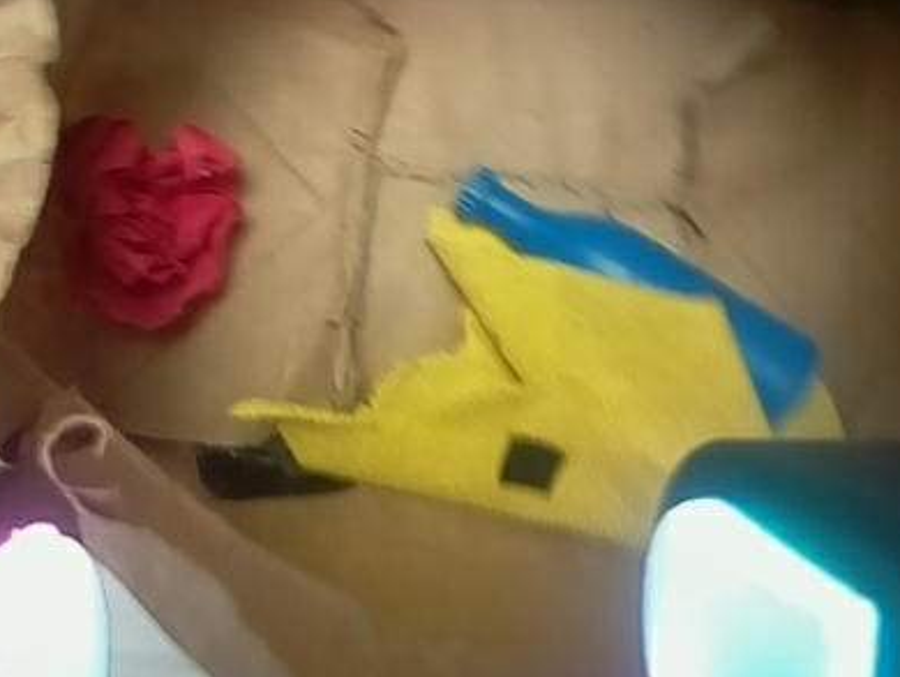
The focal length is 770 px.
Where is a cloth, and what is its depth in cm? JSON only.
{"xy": [582, 382], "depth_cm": 21.5}
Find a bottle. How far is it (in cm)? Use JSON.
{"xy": [603, 248], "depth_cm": 22.2}
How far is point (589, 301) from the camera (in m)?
0.213
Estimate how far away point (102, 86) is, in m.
0.258
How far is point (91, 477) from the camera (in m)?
0.129
